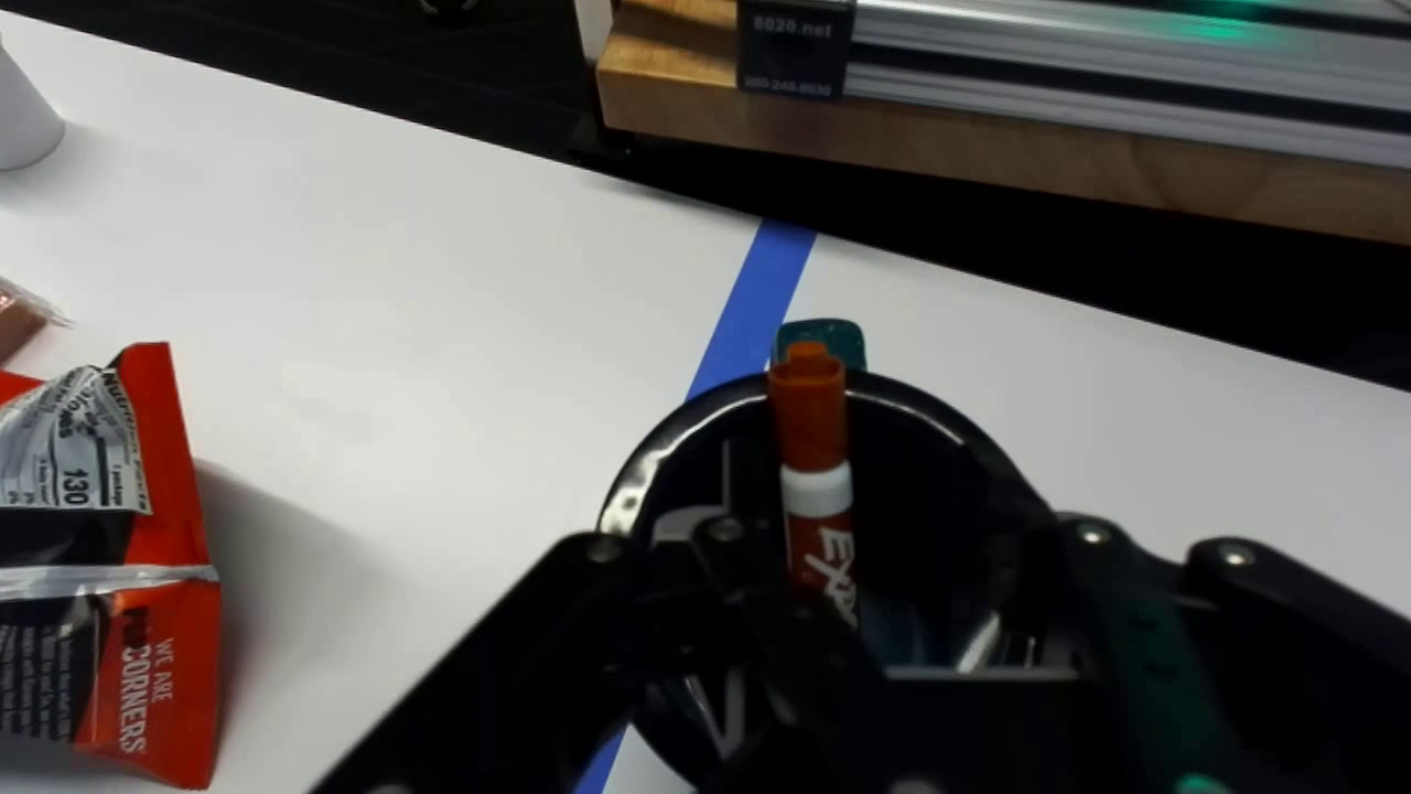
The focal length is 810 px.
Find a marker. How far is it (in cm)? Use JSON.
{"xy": [810, 373], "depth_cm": 18.7}
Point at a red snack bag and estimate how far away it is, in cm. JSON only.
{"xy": [110, 586], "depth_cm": 22.4}
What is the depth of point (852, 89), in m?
0.286
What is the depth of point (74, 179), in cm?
35.6
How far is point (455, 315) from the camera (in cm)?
32.0
